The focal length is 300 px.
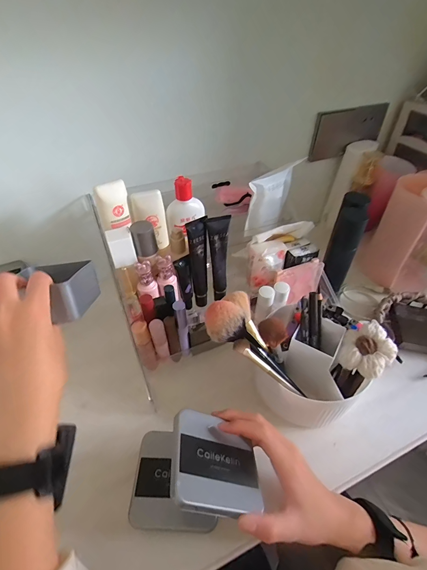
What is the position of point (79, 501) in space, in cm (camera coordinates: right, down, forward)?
(-14.5, 23.5, 32.1)

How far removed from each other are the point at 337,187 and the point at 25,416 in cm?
67.6

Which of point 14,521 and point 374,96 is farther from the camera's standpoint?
point 374,96

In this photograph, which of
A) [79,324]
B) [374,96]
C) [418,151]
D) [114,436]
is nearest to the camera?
[114,436]

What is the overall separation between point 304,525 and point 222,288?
0.286 m

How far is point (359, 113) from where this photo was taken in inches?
22.69

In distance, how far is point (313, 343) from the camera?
369mm

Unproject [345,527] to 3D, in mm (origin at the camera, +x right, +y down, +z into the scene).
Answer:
(128, 234, 285)

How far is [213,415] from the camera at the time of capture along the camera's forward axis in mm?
318

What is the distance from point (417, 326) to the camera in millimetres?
466

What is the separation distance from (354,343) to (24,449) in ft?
1.100

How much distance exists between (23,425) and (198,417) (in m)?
0.153

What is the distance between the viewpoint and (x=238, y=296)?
337 millimetres

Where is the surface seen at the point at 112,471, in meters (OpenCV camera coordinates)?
(-0.119, 0.220, 0.350)

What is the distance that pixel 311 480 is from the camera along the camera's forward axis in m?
0.290

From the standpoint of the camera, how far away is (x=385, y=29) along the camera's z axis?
578mm

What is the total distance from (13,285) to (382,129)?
0.702 meters

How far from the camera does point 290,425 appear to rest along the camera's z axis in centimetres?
38.7

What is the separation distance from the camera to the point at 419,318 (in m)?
0.483

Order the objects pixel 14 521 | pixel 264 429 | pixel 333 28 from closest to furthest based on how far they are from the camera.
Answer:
pixel 14 521 → pixel 264 429 → pixel 333 28

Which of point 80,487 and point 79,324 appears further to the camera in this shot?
point 79,324

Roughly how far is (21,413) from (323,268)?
41.7cm

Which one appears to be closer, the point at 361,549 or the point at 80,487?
the point at 361,549
